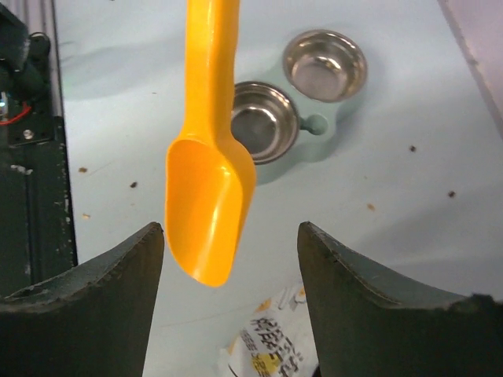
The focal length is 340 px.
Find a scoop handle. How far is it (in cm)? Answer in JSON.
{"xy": [212, 15], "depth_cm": 15.7}
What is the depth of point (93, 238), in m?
0.500
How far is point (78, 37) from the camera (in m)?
0.594
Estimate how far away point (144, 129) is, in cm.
54.8
